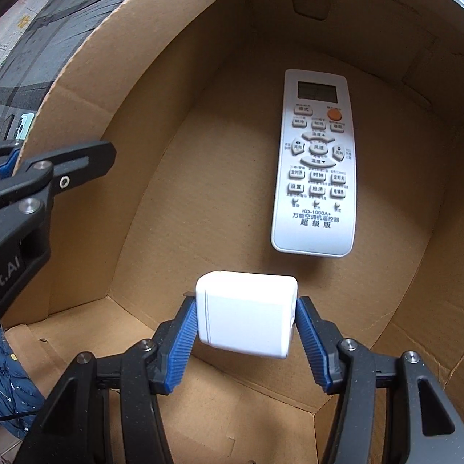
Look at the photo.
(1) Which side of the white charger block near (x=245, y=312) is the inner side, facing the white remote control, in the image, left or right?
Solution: right
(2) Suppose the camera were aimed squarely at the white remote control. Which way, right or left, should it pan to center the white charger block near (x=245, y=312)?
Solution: left
